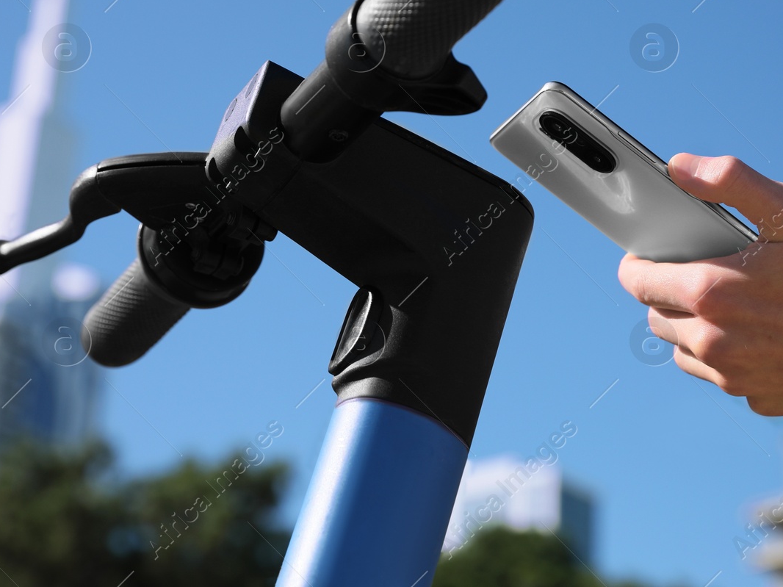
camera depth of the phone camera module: 65 centimetres
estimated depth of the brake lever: 65 centimetres
